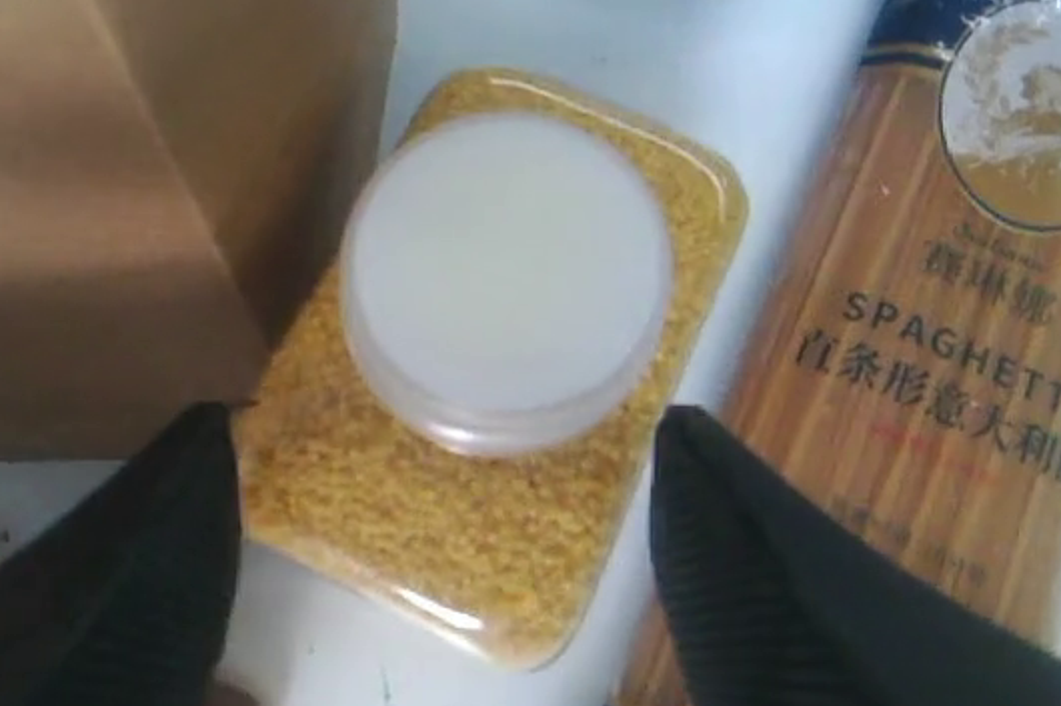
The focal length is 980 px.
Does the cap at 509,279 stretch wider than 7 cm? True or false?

False.

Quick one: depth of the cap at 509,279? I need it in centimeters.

11.7 cm.

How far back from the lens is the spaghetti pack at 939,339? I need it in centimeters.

23.7 cm.

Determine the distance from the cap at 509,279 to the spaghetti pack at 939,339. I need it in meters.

0.165 m.

